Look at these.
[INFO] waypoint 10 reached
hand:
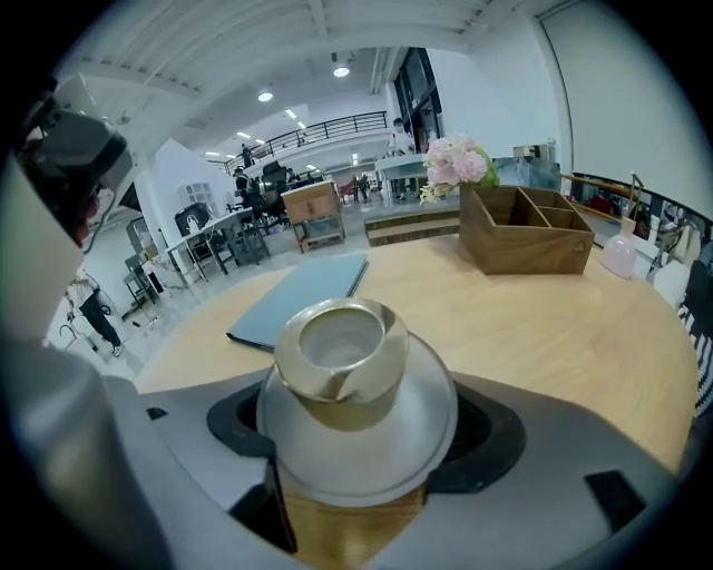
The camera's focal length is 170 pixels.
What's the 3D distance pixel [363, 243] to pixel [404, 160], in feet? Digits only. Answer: 5.6
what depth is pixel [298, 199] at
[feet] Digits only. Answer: 5.8
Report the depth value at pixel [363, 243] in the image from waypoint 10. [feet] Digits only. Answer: 6.5
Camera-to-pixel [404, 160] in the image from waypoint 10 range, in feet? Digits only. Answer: 7.6
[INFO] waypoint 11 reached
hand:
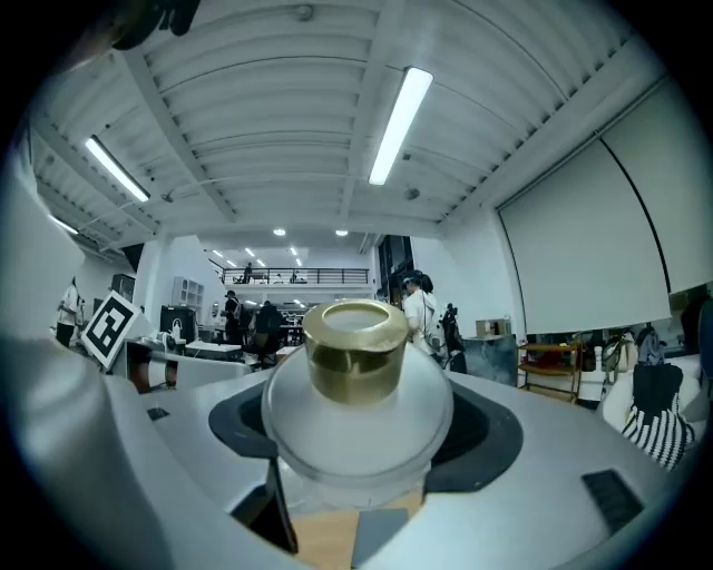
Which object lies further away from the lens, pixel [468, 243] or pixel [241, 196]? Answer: pixel [468, 243]
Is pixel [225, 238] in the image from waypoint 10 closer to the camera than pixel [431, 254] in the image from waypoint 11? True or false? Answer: true
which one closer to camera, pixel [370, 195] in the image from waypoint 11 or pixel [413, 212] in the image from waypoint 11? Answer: pixel [370, 195] in the image from waypoint 11
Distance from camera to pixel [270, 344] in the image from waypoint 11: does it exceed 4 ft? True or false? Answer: true
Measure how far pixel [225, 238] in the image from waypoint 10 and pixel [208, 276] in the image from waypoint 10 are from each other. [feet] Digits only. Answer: 2.9
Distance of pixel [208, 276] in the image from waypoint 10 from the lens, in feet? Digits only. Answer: 7.8
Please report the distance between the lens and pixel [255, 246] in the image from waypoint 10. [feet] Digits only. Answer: 7.5
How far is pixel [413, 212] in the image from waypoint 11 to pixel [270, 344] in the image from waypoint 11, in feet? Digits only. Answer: 11.2
